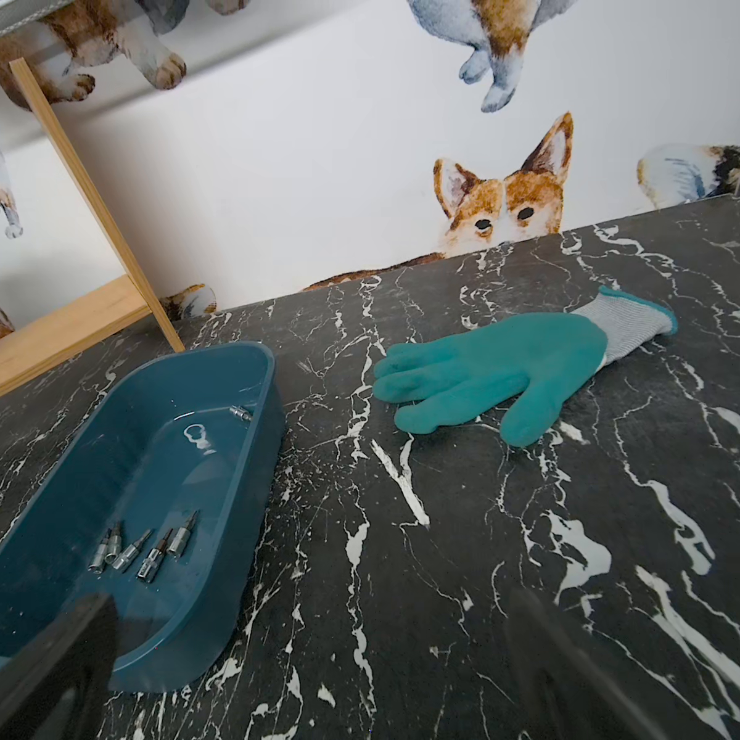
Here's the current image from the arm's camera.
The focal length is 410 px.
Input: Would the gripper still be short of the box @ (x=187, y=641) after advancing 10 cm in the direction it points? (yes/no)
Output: No
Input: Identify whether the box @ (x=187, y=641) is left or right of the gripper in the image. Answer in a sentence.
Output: Compared with the jaws, the box @ (x=187, y=641) is off to the left.
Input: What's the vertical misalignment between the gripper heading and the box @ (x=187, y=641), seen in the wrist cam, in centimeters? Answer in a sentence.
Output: Looking through the wrist camera, the vertical separation between the gripper's forward line and the box @ (x=187, y=641) is 12.0 cm down.
